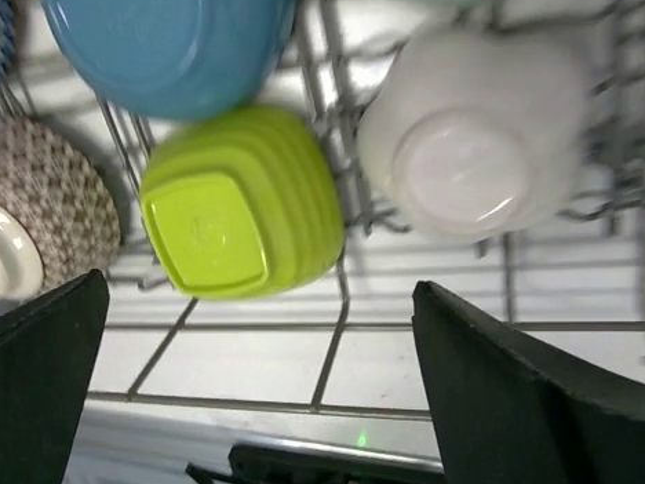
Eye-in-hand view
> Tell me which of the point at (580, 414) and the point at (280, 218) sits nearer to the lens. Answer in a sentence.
That would be the point at (580, 414).
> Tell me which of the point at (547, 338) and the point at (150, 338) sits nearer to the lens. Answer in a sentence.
That would be the point at (547, 338).
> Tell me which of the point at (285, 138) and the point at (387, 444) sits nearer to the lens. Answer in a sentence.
That would be the point at (285, 138).
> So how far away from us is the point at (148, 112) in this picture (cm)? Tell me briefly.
Close to 23.7 cm.
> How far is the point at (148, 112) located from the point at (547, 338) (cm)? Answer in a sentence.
My estimate is 24.2 cm.
